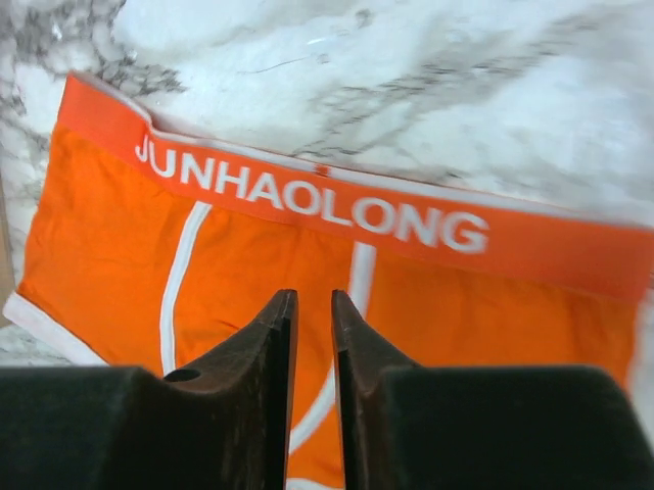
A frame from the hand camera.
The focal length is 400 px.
- When the underwear at (167, 235) is dragged toward the photo's centre, which side of it leads, left or right?
a: right
b: left
- a
- Suppose the picture is reflected across a vertical line. Would the underwear at (167, 235) then sit to the right or left of the waistband at (516, 239)?
a: left
b: right
- b
